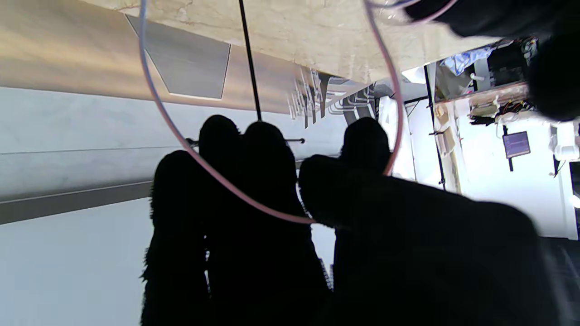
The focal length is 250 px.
[request] depth from camera for the point at <500, 171>
[reply] 297.8 centimeters
[request] depth from camera for the point at <107, 212>
[reply] 38.3 centimeters
[request] depth from camera for the point at <48, 256>
[reply] 32.8 centimeters
[request] depth from camera for the point at <332, 71>
[reply] 77.9 centimeters
[request] depth from camera for the point at <546, 208>
[reply] 293.0 centimeters
[request] depth from camera for the point at <494, 90>
[reply] 185.3 centimeters
[request] What is the depth value of the point at <102, 199>?
[reply] 37.8 centimeters
